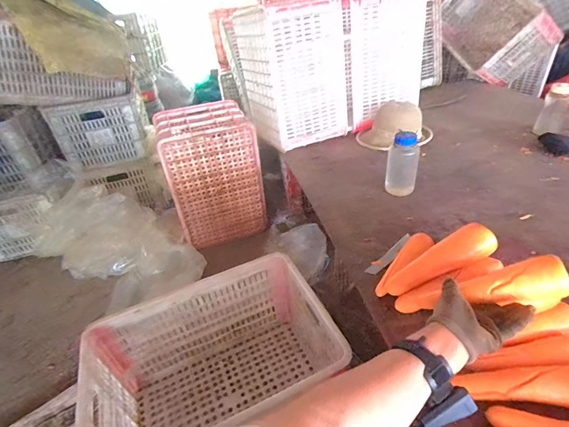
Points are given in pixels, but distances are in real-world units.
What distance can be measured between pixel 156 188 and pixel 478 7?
1.930 m

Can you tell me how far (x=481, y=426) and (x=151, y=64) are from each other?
1886 mm

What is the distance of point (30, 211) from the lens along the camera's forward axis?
51.89 inches

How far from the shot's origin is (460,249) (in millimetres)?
619

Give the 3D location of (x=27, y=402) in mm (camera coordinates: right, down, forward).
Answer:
(-718, 526, 916)

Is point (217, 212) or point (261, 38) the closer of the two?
point (261, 38)

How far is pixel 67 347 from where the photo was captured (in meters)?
1.049

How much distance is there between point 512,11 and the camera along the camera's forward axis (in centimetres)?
167.3

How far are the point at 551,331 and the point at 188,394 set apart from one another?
0.824 metres

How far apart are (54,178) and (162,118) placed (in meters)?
0.523

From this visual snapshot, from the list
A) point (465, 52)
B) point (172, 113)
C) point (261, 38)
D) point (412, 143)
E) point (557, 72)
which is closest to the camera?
point (412, 143)

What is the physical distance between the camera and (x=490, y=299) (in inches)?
19.93

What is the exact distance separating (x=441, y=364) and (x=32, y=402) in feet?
3.571

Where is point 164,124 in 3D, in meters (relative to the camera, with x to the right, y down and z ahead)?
(-0.429, -0.319, 1.174)

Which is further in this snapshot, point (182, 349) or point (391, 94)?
point (391, 94)

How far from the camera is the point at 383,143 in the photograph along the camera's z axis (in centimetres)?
123.6

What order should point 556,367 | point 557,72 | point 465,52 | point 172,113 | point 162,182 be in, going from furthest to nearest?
point 557,72 → point 465,52 → point 162,182 → point 172,113 → point 556,367

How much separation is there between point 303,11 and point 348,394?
3.618 ft

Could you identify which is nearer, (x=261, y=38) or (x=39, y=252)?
(x=261, y=38)

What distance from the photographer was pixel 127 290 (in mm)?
1231

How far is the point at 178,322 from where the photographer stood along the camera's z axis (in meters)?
0.860

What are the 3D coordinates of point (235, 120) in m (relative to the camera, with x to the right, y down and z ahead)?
(-0.175, -0.333, 1.170)

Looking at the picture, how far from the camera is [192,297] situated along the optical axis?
0.829 metres
